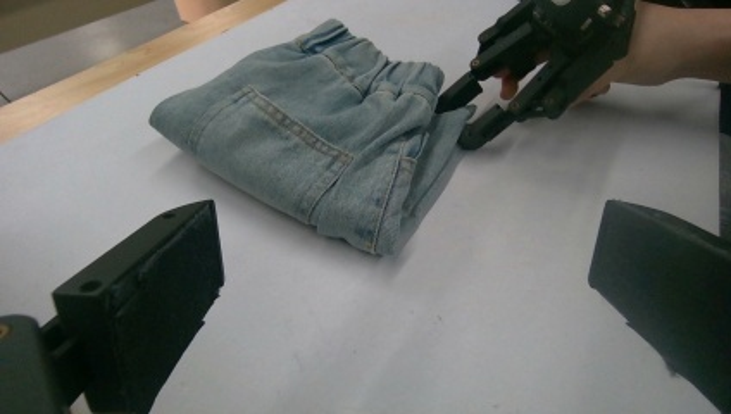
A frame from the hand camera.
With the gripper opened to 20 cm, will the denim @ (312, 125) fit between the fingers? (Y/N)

Y

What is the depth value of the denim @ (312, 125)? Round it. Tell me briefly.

From the lens, the denim @ (312, 125) is about 0.24 m away.

